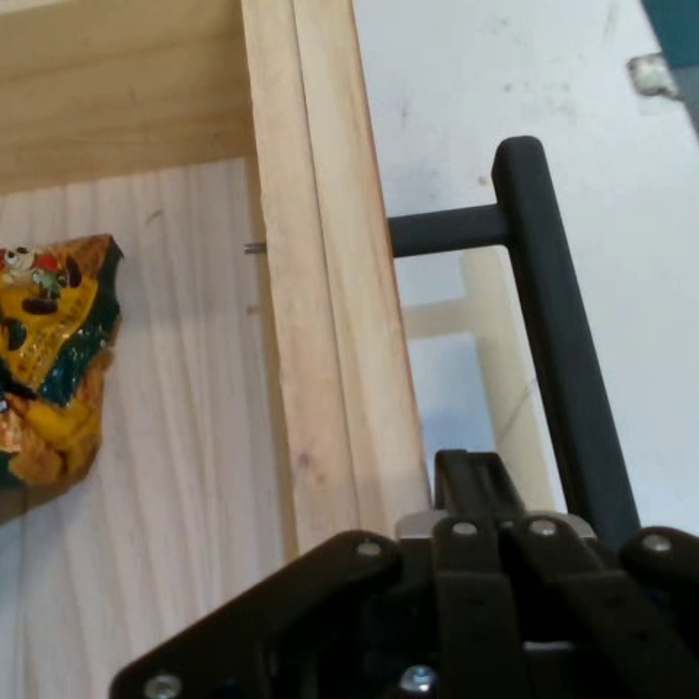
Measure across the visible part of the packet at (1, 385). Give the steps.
Actual size ≈ 7.4 cm
Opposite edges: (1, 251), (1, 487)
Apparent size = 487 - 251 = 236 px
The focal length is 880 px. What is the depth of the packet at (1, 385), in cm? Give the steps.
Depth = focal length × actual size / apparent size = 880 × 7.4 / 236 = 27.6 cm
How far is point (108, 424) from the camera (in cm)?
29.9
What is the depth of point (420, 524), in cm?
15.2
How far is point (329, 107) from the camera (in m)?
0.228
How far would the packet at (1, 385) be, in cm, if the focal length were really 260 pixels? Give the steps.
Depth = focal length × actual size / apparent size = 260 × 7.4 / 236 = 8.2 cm
